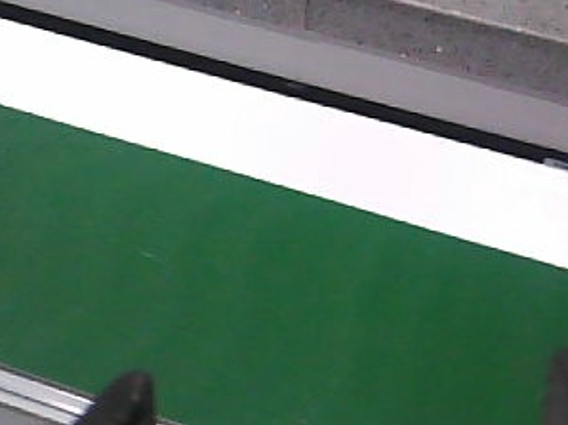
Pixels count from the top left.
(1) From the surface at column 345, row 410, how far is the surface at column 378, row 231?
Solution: 4.2in
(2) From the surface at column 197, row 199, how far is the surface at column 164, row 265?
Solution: 1.9in
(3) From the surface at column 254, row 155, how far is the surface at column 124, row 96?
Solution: 3.9in
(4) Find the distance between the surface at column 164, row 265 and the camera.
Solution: 16.8in
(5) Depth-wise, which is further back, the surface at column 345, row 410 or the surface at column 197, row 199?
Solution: the surface at column 197, row 199
